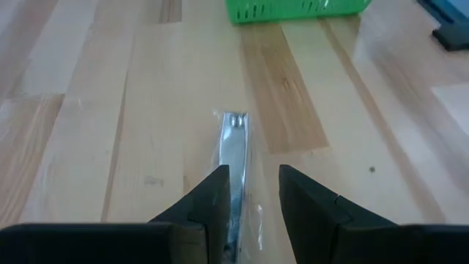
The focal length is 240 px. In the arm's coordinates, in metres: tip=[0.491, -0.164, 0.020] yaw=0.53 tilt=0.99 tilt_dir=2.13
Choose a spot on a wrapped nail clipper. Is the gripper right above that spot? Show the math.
Wrapped nail clipper: at (234, 149)
Where the gripper would land: (256, 196)
Gap right in the picture ≈ -0.011 m
Gap up in the picture ≈ 0.023 m
Picture right, in the arm's axes = (cos(yaw), sin(yaw)) = (cos(0.53), sin(0.53)) = (0.863, 0.506)
Picture up, in the arm's axes = (-sin(yaw), cos(yaw)) = (-0.506, 0.863)
Move = gap right * picture right + gap up * picture up = -0.011 * (0.863, 0.506) + 0.023 * (-0.506, 0.863) = (-0.021, 0.014) m
Target = tip + move = (0.491, -0.164) + (-0.021, 0.014) = (0.470, -0.150) m
Length of the move = sqrt((-0.021)^2 + 0.014^2) = 0.025 m
Lined up (within 0.02 m)? 0.025 >= 0.02, so no
